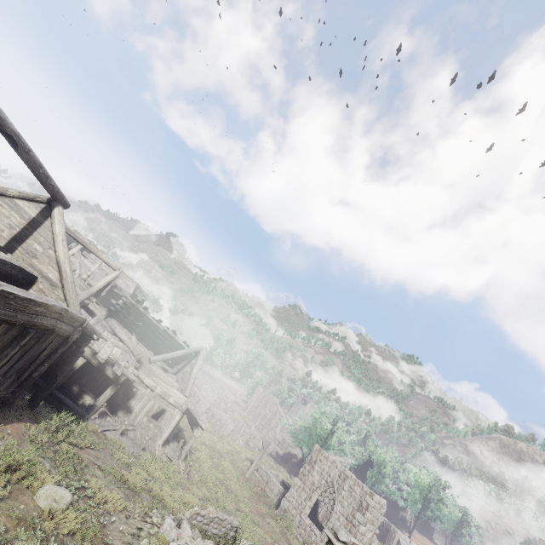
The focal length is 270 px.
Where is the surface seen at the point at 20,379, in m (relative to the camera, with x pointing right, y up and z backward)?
(-8.09, -3.43, -8.73)

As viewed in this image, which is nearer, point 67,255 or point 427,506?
point 67,255

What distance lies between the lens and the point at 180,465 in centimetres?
1764

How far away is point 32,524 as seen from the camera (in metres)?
5.73

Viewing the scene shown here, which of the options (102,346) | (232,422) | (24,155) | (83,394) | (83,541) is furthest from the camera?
(232,422)

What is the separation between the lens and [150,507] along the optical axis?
9164 millimetres

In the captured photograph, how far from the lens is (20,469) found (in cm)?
672

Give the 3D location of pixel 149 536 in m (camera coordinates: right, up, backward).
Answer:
(-3.27, -7.00, -7.24)

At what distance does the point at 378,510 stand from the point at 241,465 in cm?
1249

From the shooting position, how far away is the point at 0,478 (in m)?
6.21

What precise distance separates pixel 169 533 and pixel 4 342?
680 centimetres

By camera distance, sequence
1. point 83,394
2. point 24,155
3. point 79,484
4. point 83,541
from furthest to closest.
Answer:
point 83,394
point 24,155
point 79,484
point 83,541

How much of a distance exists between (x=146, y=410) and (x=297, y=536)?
14.3m

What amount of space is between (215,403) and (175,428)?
2580cm

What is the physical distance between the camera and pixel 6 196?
10.8m

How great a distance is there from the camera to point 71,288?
33.2 feet

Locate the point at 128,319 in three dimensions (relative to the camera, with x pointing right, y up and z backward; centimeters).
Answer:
(-1248, -409, -2356)

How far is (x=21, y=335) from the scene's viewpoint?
7.59 metres

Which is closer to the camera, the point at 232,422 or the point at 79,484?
the point at 79,484

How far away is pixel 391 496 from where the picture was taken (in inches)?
1583

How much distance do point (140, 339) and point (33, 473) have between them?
19.2 metres

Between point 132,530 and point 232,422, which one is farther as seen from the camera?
point 232,422

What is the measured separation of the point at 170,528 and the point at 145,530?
29.8 inches
